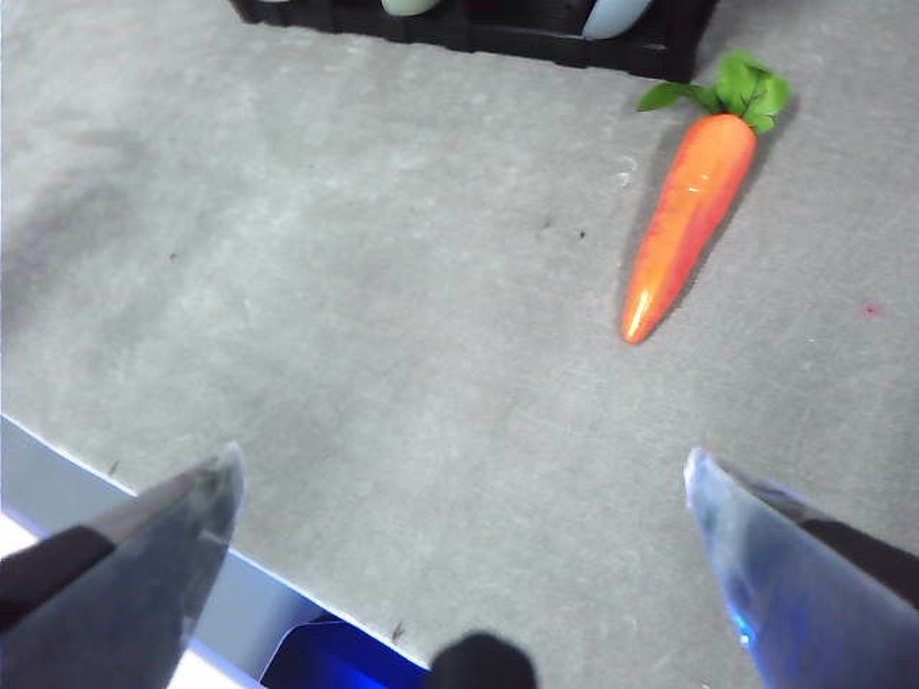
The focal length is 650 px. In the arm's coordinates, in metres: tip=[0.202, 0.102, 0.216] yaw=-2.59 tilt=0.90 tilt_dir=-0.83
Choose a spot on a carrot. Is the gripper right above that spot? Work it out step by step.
Carrot: pixel (715, 151)
Spot straight below the gripper: (562, 603)
Error right in the picture ~ 0.101 m
Error up in the picture ~ 0.224 m
Picture right, in the arm's axes = (cos(yaw), sin(yaw)) = (cos(-2.59), sin(-2.59)) = (-0.852, -0.524)
Picture up, in the arm's axes = (-sin(yaw), cos(yaw)) = (0.524, -0.852)
Move = error right * picture right + error up * picture up = 0.101 * (-0.852, -0.524) + 0.224 * (0.524, -0.852) = (0.031, -0.244) m
Target = tip + move = (0.202, 0.102) + (0.031, -0.244) = (0.233, -0.142) m
Length of the move = sqrt(0.031**2 + (-0.244)**2) = 0.246 m
Lined up (within 0.02 m)? 0.246 >= 0.02, so no
